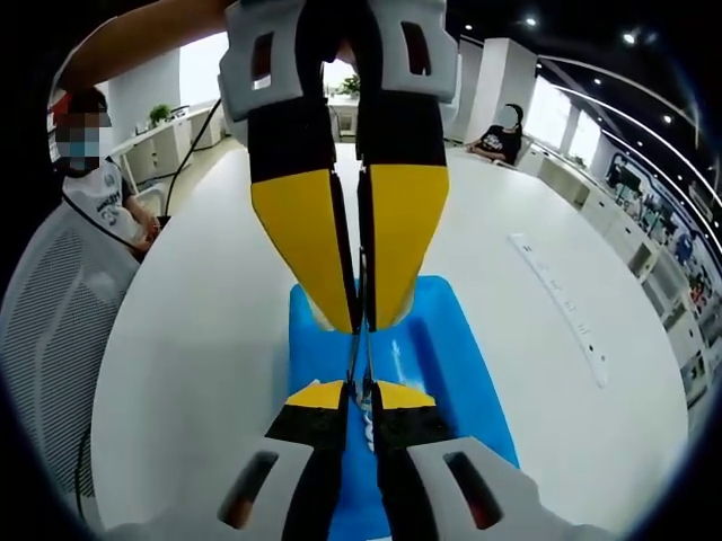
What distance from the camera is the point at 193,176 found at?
2139mm

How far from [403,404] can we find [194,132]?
432.9 cm

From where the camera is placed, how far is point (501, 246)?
32.9cm

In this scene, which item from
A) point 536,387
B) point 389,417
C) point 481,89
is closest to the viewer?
point 389,417

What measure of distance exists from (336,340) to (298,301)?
54 mm

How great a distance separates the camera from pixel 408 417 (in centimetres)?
7.3

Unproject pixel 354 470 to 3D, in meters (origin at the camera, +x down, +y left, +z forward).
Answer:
(0.130, 0.005, 0.120)

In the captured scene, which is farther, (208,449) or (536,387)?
(536,387)

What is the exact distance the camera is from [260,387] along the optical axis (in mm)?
157

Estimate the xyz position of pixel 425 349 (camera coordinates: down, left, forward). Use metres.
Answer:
(0.063, -0.054, 0.192)

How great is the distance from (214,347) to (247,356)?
0.110 ft

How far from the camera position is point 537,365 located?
7.36 inches

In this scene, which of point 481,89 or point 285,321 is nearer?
point 285,321

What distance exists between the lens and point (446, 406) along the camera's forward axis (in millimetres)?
156

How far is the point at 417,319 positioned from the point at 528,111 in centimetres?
479.0

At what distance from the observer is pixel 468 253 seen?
303 millimetres

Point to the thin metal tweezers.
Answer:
[361,344]

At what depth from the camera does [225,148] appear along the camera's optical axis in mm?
2902
